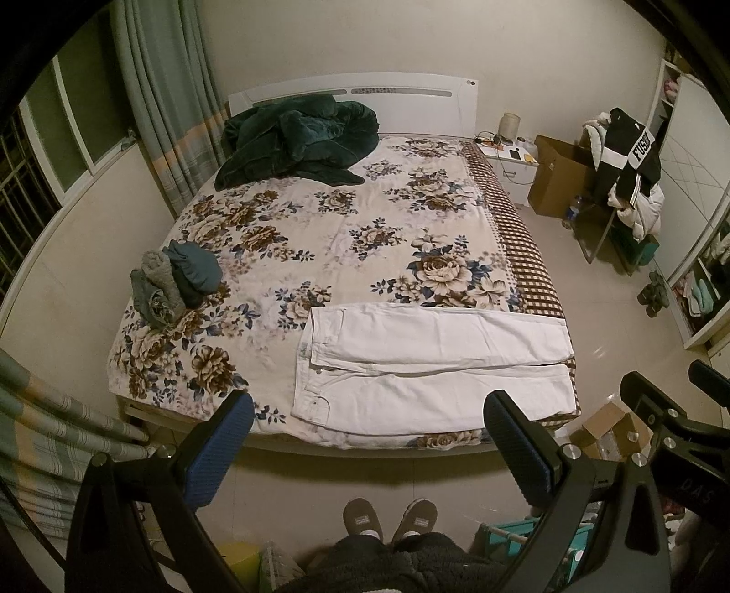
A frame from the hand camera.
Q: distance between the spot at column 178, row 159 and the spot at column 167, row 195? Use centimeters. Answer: ~22.7 centimeters
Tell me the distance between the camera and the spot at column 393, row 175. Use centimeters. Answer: ~116.9 centimeters
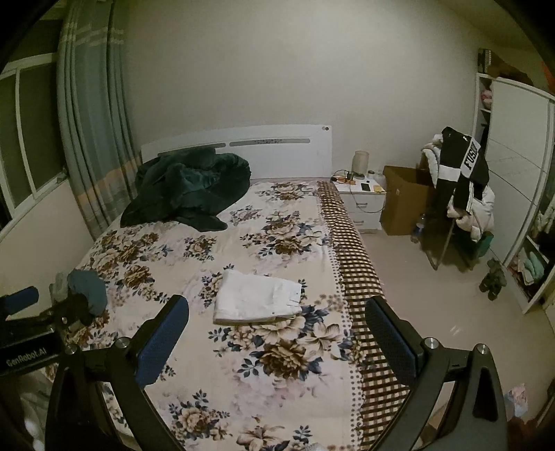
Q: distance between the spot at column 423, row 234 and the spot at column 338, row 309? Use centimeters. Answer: ~156.1 centimeters
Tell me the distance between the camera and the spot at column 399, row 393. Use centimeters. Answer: ~45.3 centimeters
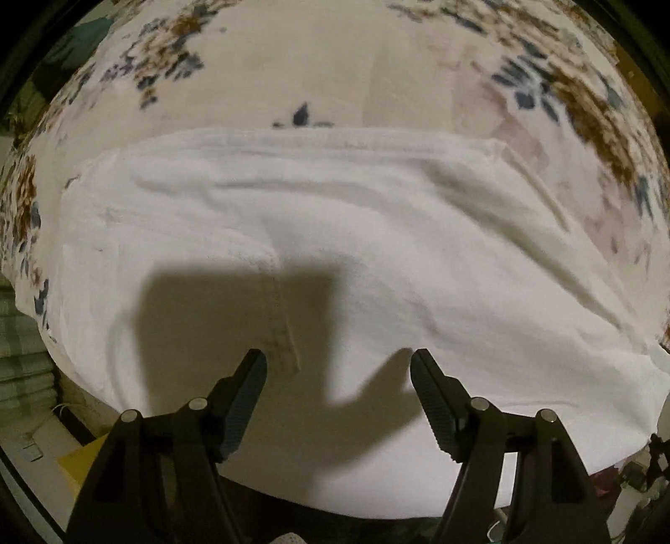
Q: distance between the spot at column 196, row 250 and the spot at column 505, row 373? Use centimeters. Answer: ~16.9 centimeters
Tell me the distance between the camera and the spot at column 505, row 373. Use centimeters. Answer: ~10.8 centimeters
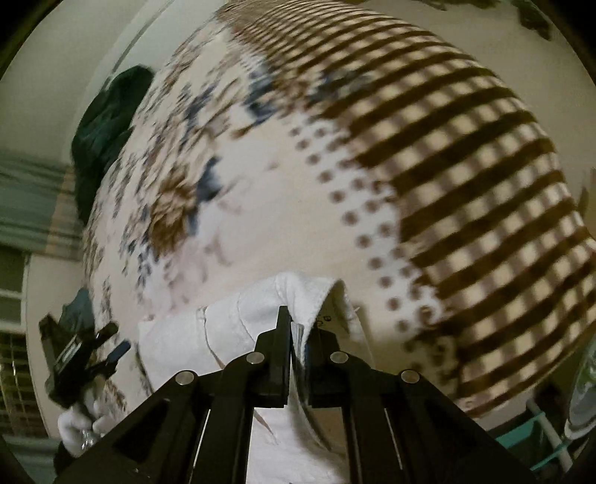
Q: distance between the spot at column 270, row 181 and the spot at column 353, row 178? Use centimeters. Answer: ~9.2 centimeters
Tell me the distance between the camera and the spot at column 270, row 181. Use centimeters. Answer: ~24.3 centimeters
